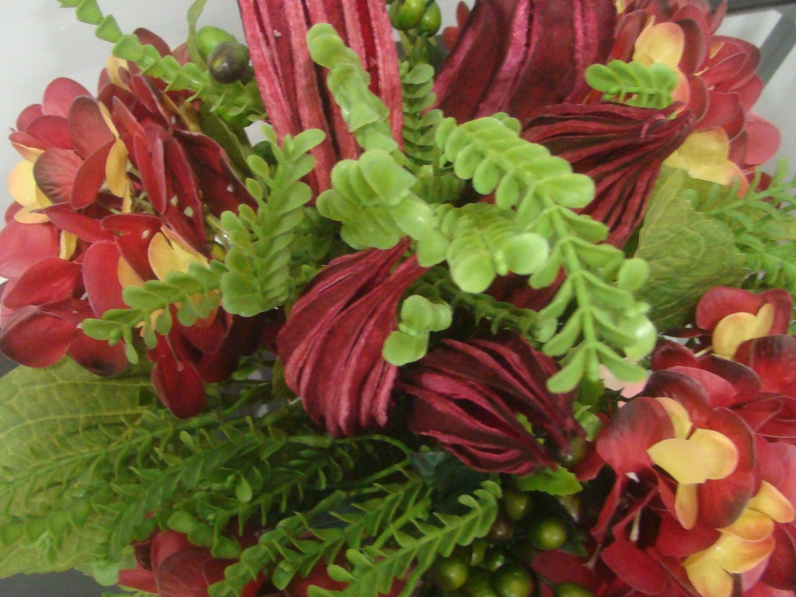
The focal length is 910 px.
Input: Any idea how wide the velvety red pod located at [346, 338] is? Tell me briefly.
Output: I'd say 0.046 m.
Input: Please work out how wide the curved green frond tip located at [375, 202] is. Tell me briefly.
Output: Close to 0.036 m.
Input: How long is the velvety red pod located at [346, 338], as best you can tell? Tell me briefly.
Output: My estimate is 0.073 m.
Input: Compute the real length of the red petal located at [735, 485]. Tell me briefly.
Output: around 0.046 m
